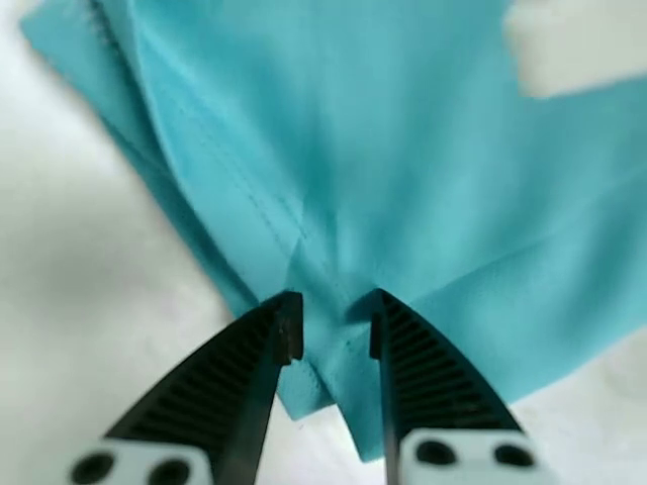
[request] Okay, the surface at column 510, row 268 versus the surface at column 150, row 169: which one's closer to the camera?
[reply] The surface at column 150, row 169.
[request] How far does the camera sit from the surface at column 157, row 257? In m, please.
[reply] 0.131 m.
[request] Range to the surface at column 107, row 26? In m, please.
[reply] 0.107 m.
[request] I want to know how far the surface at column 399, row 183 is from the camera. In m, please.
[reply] 0.134 m.
